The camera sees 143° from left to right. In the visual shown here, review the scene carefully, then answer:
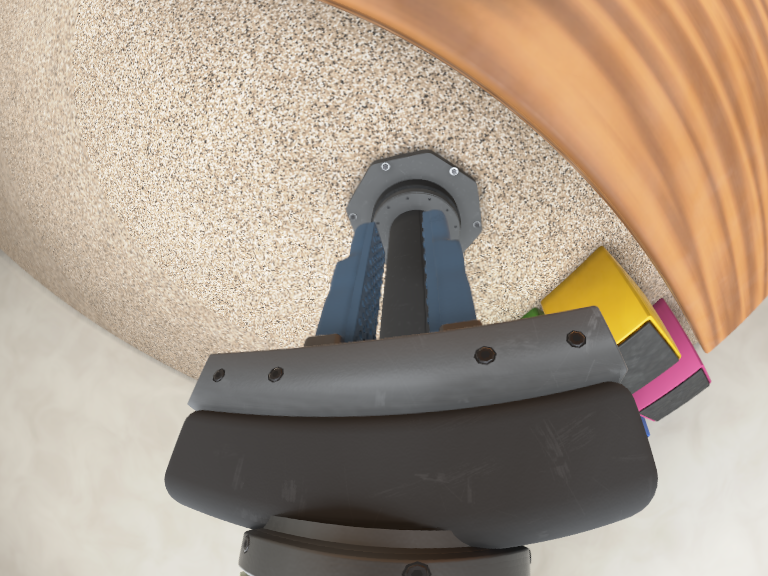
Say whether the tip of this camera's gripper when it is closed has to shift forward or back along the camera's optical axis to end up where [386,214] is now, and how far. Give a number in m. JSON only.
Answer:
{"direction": "forward", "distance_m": 0.769}

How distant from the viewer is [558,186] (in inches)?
36.75

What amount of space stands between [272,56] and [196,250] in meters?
0.909

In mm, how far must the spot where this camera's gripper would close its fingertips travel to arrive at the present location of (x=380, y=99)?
850

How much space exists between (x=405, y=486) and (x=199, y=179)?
1278 millimetres

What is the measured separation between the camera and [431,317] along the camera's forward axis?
91 millimetres

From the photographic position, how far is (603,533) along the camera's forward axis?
141.5cm

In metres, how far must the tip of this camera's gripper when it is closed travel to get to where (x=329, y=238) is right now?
1.041

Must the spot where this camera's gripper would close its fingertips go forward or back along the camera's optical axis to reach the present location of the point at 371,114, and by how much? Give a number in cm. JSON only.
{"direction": "forward", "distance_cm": 68.9}

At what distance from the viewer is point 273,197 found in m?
1.048

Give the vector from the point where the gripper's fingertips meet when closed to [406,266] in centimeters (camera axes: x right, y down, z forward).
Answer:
(4.2, -2.2, 54.8)

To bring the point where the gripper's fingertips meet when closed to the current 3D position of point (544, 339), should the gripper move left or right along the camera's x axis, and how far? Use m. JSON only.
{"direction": "right", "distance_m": 0.025}

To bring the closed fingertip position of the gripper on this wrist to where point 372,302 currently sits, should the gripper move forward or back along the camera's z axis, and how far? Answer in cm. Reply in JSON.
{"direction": "back", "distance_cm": 3.3}

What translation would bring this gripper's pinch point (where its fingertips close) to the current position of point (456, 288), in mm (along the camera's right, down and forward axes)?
(14, 28, -55)

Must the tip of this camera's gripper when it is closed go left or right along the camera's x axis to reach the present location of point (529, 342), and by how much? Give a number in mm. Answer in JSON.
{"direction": "right", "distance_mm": 21}

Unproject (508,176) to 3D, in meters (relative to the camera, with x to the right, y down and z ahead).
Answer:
(0.421, -0.377, 0.937)

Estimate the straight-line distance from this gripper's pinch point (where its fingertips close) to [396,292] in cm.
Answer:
50.1

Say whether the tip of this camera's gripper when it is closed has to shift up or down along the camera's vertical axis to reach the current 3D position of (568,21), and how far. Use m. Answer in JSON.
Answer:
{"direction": "up", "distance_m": 0.135}

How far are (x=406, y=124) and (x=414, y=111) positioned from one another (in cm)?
4.9

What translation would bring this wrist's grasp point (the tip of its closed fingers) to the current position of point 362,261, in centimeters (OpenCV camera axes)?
(-1.8, 1.7, -2.8)
